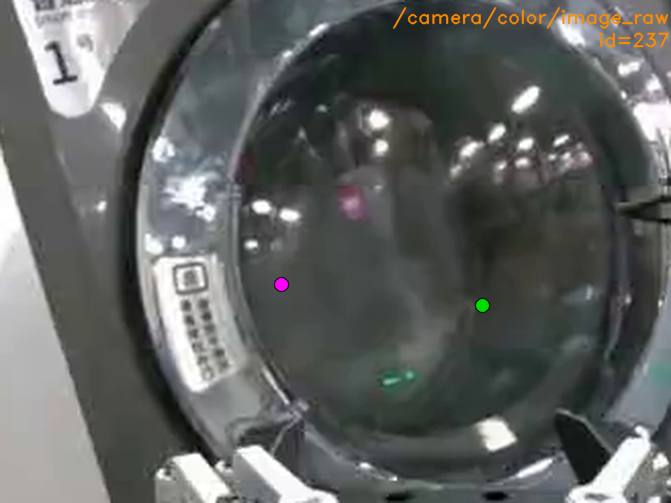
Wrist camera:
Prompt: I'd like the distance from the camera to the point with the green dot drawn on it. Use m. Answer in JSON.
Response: {"result_m": 0.654}

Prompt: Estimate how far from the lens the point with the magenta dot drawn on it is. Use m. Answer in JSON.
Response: {"result_m": 0.593}

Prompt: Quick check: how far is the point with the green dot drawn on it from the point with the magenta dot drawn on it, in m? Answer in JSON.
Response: {"result_m": 0.201}

